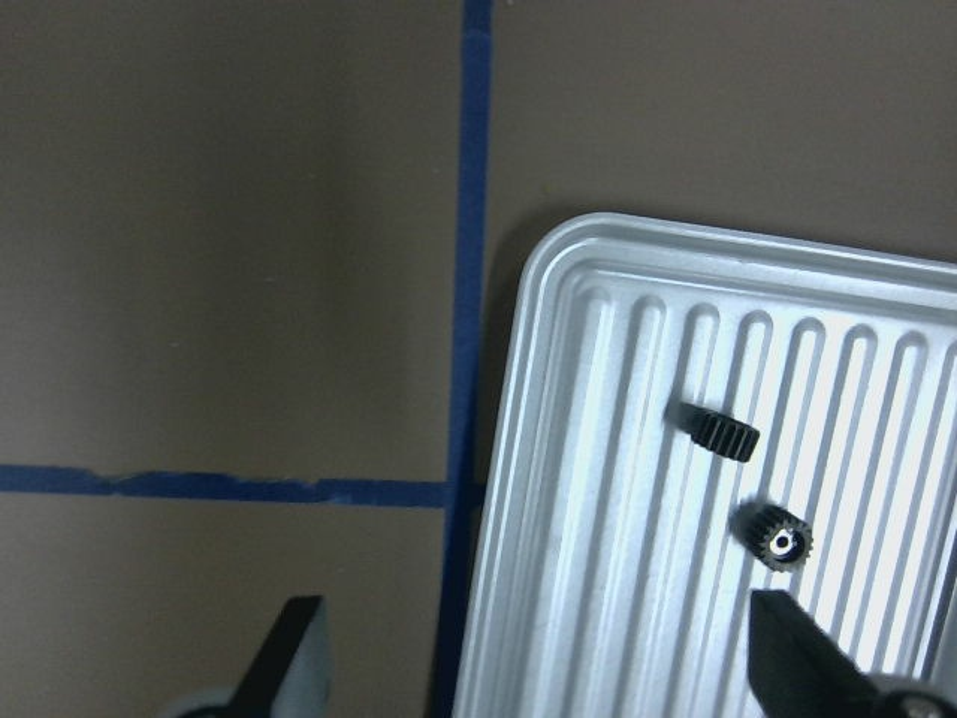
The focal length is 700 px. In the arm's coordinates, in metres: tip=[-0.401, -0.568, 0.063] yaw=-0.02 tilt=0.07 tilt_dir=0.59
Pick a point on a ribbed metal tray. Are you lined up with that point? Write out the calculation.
Ribbed metal tray: at (613, 584)
Where the gripper would land: (505, 513)
Gap right in the image: about 0.039 m
Gap up in the image: about -0.030 m
Image right, in the arm's axes = (cos(yaw), sin(yaw)) = (cos(-0.02), sin(-0.02)) = (1.000, -0.020)
Image up, in the arm's axes = (-sin(yaw), cos(yaw)) = (0.020, 1.000)
Move = gap right * image right + gap up * image up = 0.039 * (1.000, -0.020) + (-0.030) * (0.020, 1.000) = (0.038, -0.031) m
Goal = tip + move = (-0.401, -0.568) + (0.038, -0.031) = (-0.363, -0.599) m
Length of the move = sqrt(0.038^2 + (-0.031)^2) = 0.049 m
Lined up (within 0.02 m)? 0.049 >= 0.02, so no
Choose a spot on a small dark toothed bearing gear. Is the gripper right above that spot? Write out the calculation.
Small dark toothed bearing gear: at (769, 531)
Where the gripper would land: (505, 513)
Gap right in the image: about 0.092 m
Gap up in the image: about -0.011 m
Image right, in the arm's axes = (cos(yaw), sin(yaw)) = (cos(-0.02), sin(-0.02)) = (1.000, -0.020)
Image up, in the arm's axes = (-sin(yaw), cos(yaw)) = (0.020, 1.000)
Move = gap right * image right + gap up * image up = 0.092 * (1.000, -0.020) + (-0.011) * (0.020, 1.000) = (0.092, -0.013) m
Goal = tip + move = (-0.401, -0.568) + (0.092, -0.013) = (-0.309, -0.581) m
Length of the move = sqrt(0.092^2 + (-0.013)^2) = 0.093 m
Lined up (within 0.02 m)? 0.093 >= 0.02, so no
